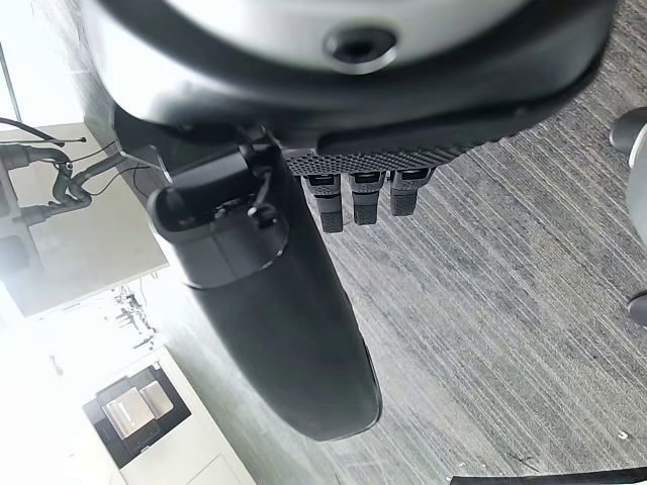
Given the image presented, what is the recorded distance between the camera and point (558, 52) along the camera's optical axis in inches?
1.90

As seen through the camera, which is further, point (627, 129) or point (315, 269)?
point (627, 129)

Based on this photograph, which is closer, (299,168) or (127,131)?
(127,131)

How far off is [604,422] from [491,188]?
545 mm

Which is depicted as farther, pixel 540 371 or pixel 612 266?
pixel 540 371

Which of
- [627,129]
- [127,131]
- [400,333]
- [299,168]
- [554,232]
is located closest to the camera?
[127,131]

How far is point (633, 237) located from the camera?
49.8 centimetres

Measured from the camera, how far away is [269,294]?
3.10 inches

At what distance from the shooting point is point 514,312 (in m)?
0.68

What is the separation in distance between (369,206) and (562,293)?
0.62 meters

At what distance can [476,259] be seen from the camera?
0.69 m

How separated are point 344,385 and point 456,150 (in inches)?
3.02

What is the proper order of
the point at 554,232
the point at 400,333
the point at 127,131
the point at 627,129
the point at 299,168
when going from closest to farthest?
1. the point at 127,131
2. the point at 299,168
3. the point at 627,129
4. the point at 554,232
5. the point at 400,333

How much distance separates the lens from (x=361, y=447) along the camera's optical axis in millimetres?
1340

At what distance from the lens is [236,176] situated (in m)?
0.07

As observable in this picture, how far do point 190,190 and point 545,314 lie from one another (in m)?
0.76

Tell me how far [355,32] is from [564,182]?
2.130 feet

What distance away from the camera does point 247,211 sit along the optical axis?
70mm

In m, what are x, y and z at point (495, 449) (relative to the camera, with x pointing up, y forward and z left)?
(-0.542, 0.842, -0.479)

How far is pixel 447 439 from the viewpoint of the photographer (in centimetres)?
95.8

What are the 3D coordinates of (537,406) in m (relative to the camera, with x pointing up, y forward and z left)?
(-0.363, 0.719, -0.507)

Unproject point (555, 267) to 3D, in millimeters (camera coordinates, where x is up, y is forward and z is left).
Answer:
(-28, 591, -451)
